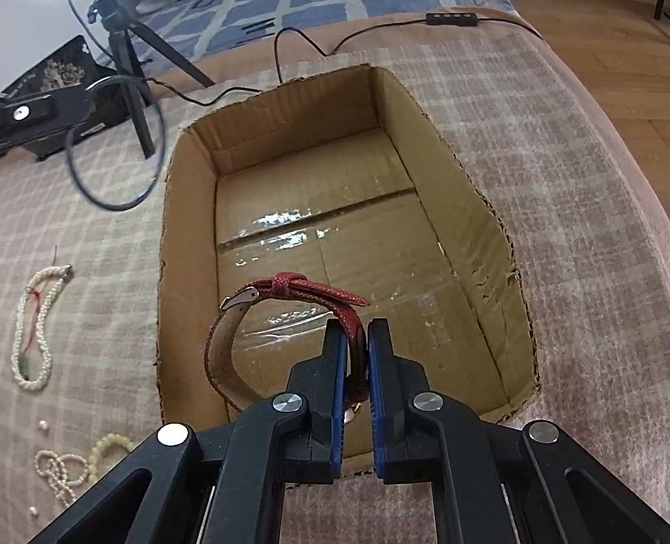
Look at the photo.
**Question:** In terms of distance from the camera, by what margin does the point at (x=110, y=147) exceed the point at (x=351, y=98) (cm)? Tell me briefly.
**Answer:** Just about 13.2 centimeters.

**Question:** How far away from the viewer does the point at (x=329, y=217) sit (cm)? Answer in a sentence.
**Answer:** It's about 26.2 centimeters away.

**Question:** Which of the point at (x=546, y=518) and the point at (x=536, y=101) is at the greater distance from the camera? Answer in a sentence.
**Answer:** The point at (x=536, y=101) is deeper.

**Question:** distance camera the point at (x=377, y=154)
In cm, please. Answer in a sentence.
**Answer:** It's 28.1 centimeters away.

**Question:** How far off is the point at (x=309, y=207) from whoever took this picture (cm)? Tell me briefly.
**Answer:** Estimated at 27.0 centimeters.

**Question:** Estimate how far the point at (x=546, y=518) lies from the point at (x=329, y=217) in the physical scene. In cm, please. Tell me briefly.
**Answer:** ~23.5 centimeters

